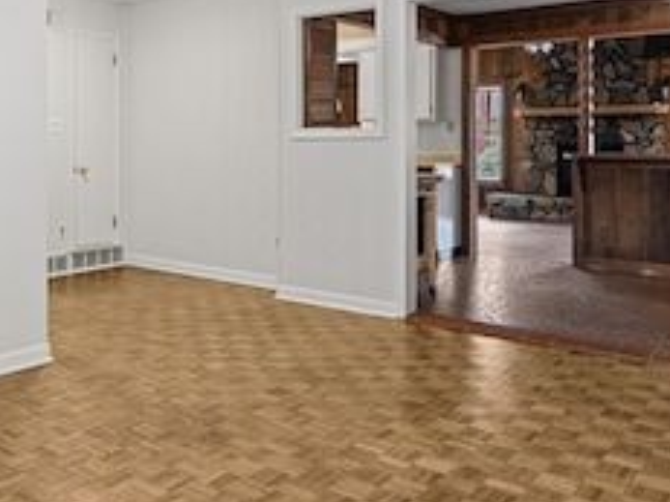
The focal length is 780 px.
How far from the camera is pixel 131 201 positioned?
726 centimetres

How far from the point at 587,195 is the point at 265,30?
349 centimetres

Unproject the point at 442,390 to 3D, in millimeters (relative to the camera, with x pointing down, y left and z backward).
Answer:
(628, -468, -4002)

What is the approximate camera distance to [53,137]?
21.0 feet

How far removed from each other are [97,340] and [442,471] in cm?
239

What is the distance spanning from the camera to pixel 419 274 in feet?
20.0

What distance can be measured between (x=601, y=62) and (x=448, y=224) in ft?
15.9

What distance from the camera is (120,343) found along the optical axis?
4574 millimetres

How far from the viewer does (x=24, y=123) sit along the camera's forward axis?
3.88m

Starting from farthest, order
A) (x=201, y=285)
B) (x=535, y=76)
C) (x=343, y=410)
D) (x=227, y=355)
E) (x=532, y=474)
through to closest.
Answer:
(x=535, y=76) → (x=201, y=285) → (x=227, y=355) → (x=343, y=410) → (x=532, y=474)

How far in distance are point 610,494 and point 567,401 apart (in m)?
0.98

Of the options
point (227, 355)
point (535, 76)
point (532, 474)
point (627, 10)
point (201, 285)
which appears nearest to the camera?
point (532, 474)

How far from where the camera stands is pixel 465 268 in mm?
7787

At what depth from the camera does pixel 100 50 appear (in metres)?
6.83

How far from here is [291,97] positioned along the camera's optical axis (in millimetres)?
5782

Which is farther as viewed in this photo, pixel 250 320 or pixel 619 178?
pixel 619 178

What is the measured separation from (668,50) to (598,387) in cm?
824

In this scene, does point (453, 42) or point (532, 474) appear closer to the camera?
point (532, 474)

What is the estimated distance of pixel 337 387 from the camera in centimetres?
397

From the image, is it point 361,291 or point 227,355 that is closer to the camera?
point 227,355

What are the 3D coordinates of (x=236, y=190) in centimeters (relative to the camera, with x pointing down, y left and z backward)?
(-54, 87, -659)

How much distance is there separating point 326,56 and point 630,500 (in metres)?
3.94

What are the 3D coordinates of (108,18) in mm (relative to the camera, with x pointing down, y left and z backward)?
(-2191, 2140, -6881)
